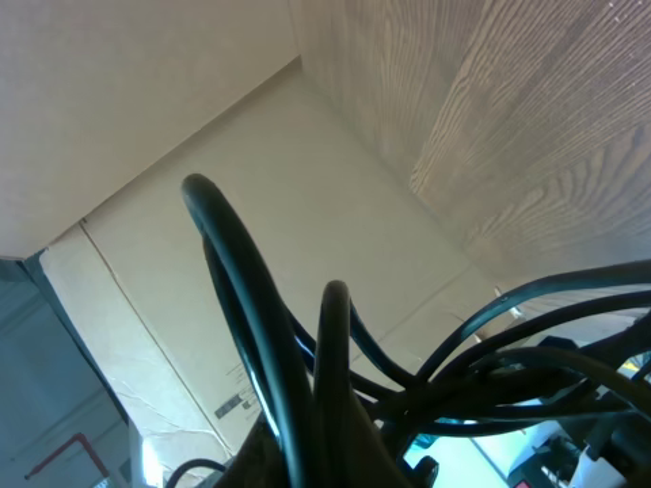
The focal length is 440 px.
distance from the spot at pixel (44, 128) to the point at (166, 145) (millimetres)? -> 295 millimeters.
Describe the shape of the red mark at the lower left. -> It is a thin, bent line with an angled corner, like an upside-down V.
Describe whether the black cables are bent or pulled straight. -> The black cables are bent into loops and curves.
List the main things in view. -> There are black cables, pale beige panels that look like cardboard, a wood-grain surface, and a bluish area with a red angled mark at the lower left.
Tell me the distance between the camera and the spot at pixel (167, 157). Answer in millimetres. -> 1078 millimeters.
